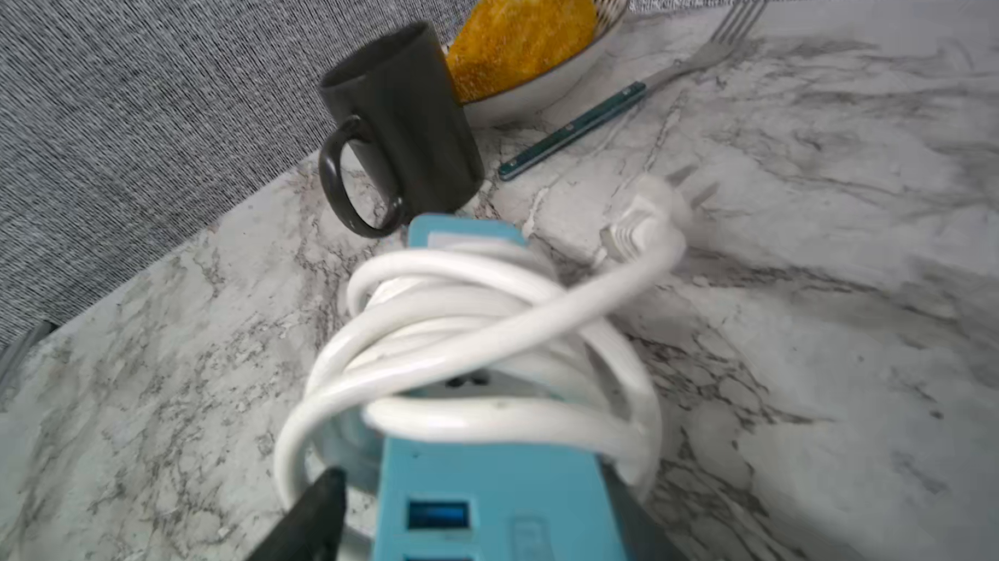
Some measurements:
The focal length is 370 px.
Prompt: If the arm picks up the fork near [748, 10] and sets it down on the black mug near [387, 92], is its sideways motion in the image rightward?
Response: no

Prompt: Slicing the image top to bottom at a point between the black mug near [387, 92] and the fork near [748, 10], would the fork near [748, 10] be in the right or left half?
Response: right

